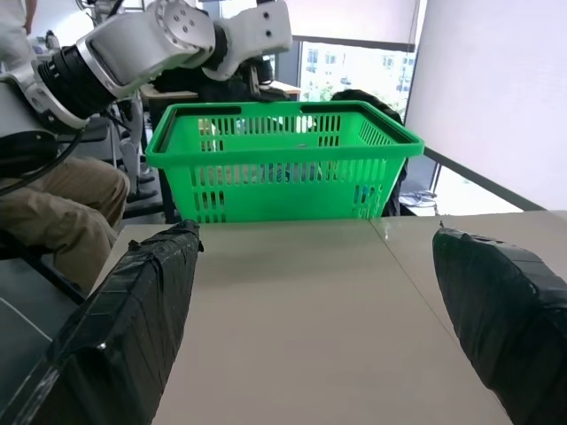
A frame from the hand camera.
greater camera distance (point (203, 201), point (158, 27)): Point (203, 201).
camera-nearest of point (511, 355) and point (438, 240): Point (511, 355).
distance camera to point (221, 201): 488 mm.
